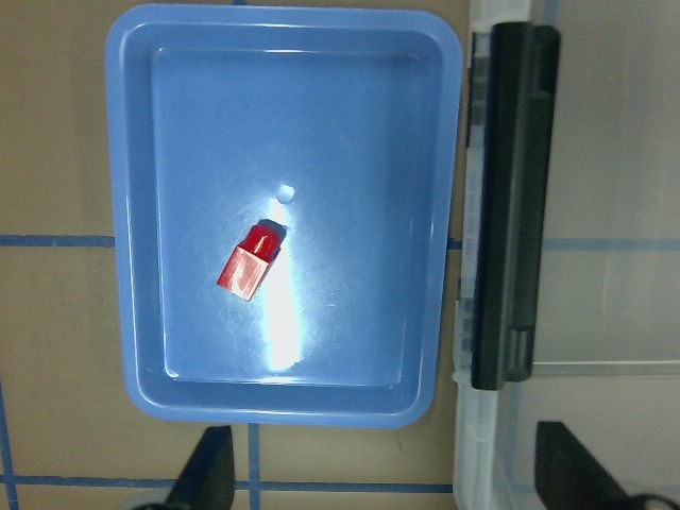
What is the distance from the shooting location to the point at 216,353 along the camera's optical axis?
0.442 metres

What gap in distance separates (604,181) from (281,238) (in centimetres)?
27.0

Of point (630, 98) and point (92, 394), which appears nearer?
point (630, 98)

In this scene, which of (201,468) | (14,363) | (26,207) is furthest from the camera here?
(14,363)

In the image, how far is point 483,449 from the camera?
271mm

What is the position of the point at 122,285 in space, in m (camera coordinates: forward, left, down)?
(0.399, 0.178, 0.023)

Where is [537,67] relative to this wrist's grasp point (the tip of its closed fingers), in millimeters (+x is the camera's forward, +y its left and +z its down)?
(64, -76, -144)

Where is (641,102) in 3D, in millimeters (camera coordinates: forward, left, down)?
(388, -236, -122)

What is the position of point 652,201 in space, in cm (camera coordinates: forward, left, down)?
(40.4, -25.5, -4.6)

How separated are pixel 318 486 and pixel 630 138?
0.411 metres

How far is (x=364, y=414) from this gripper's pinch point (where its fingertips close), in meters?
0.279

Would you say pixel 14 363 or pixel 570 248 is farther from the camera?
pixel 14 363

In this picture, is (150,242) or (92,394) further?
(92,394)

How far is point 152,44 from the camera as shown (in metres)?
0.376

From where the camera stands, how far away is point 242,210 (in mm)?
415

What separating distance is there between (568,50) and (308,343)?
319 millimetres

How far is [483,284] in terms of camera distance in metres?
0.243

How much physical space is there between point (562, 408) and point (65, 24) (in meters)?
0.528

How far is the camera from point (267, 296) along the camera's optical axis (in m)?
0.430

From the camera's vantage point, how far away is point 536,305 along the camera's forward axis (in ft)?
0.834

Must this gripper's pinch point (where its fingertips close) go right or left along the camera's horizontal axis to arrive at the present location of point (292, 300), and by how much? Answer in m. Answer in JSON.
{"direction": "left", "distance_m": 0.056}

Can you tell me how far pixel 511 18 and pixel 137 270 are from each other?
32.6 cm

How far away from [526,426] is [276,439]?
0.230 m

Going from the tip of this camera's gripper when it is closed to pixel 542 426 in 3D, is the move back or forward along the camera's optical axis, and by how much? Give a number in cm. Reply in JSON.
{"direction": "back", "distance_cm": 1.9}

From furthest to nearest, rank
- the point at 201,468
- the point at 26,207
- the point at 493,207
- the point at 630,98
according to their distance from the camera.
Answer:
1. the point at 26,207
2. the point at 630,98
3. the point at 493,207
4. the point at 201,468

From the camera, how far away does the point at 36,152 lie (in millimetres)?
408

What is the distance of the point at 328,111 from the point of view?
0.395 m
